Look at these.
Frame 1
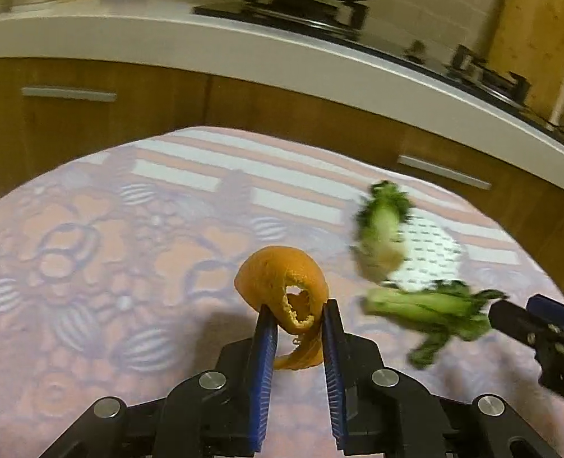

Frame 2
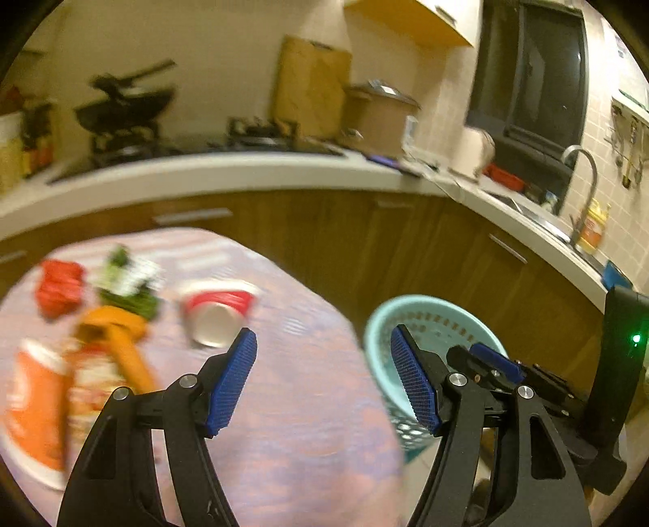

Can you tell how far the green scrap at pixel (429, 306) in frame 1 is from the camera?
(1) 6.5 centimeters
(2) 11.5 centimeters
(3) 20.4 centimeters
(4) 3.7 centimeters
3
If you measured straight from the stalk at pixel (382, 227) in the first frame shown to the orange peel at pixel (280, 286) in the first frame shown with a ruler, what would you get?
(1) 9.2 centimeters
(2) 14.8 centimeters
2
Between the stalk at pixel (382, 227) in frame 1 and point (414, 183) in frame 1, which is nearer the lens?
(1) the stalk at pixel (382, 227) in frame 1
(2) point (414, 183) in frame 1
1
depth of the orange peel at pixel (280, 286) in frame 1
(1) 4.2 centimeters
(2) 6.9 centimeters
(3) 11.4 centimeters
3
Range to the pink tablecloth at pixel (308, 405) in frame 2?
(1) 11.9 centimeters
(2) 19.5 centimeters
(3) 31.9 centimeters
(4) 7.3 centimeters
2
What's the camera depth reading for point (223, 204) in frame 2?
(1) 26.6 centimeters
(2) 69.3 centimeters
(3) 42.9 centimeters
3
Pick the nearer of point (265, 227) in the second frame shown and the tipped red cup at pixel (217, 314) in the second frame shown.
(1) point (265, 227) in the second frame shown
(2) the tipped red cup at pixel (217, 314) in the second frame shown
2
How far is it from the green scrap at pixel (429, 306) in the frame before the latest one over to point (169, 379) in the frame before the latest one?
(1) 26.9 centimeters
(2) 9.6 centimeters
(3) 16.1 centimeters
3
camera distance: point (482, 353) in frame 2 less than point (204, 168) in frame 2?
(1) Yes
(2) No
1
